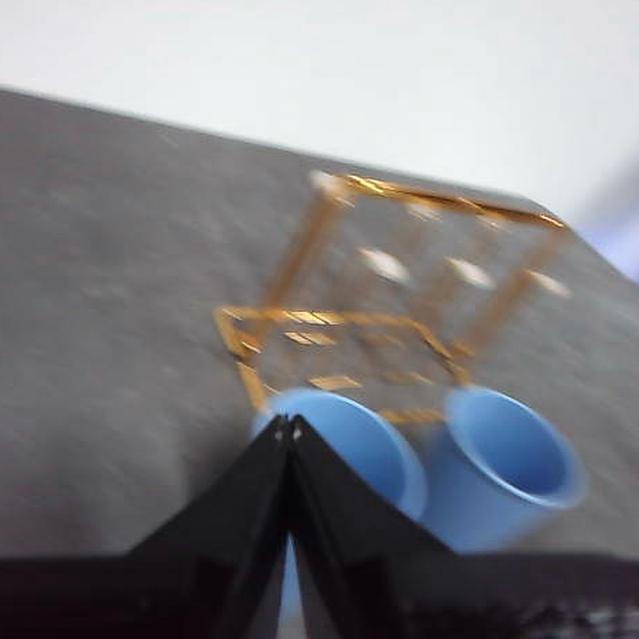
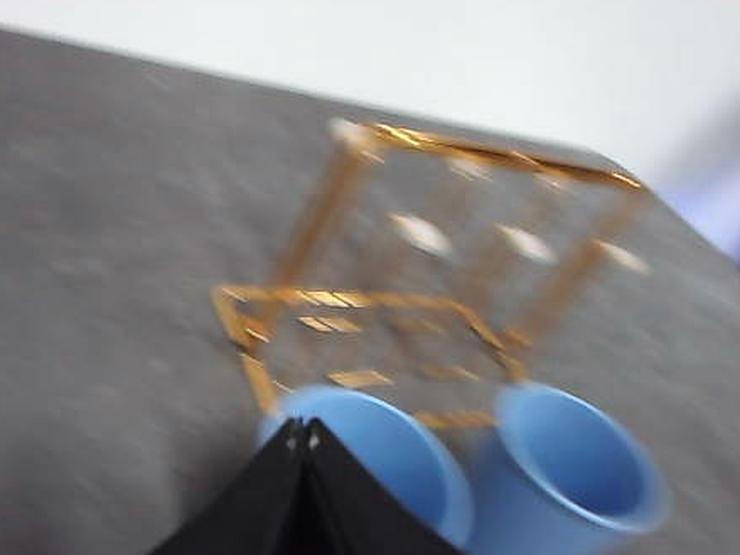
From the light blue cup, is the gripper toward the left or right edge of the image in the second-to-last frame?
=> Left
